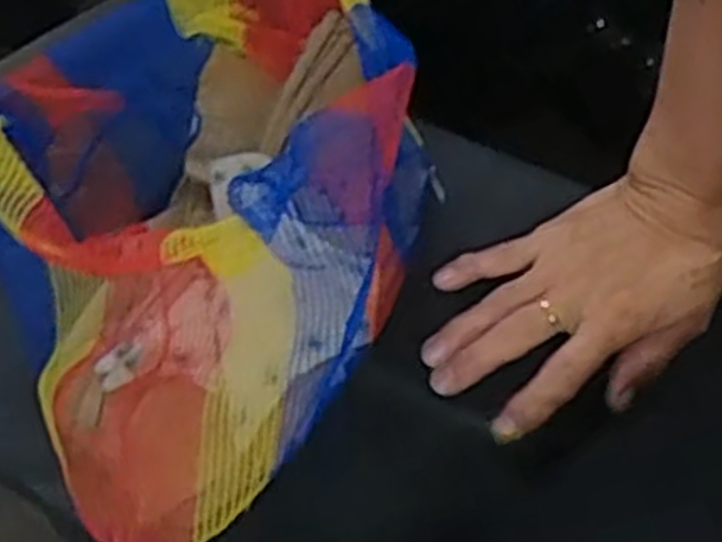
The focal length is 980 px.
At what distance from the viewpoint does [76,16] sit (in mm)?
1244

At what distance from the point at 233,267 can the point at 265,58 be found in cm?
15.9

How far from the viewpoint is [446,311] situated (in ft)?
1.67

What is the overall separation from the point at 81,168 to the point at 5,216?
9.0cm

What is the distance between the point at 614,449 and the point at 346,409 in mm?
130

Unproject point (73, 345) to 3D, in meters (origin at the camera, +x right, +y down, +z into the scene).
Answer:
(-0.139, 0.036, 0.471)

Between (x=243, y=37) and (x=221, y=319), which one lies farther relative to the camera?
(x=243, y=37)

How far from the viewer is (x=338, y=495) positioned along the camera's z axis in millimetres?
468

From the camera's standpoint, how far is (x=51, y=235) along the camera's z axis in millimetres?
405

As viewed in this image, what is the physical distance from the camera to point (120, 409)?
0.44 meters

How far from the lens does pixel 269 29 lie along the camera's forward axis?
510 mm

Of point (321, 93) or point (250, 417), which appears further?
point (321, 93)

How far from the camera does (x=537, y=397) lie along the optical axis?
0.47 meters

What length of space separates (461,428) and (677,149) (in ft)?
0.55

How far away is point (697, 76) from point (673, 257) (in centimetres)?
8.7

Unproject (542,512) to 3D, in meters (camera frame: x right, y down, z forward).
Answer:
(0.084, 0.111, 0.454)

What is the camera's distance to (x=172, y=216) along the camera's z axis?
0.51m

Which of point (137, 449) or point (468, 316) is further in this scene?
point (468, 316)

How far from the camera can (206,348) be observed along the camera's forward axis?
0.45 meters

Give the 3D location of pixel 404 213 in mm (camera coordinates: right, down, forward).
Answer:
(21, -28, 484)

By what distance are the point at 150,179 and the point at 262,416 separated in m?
0.17
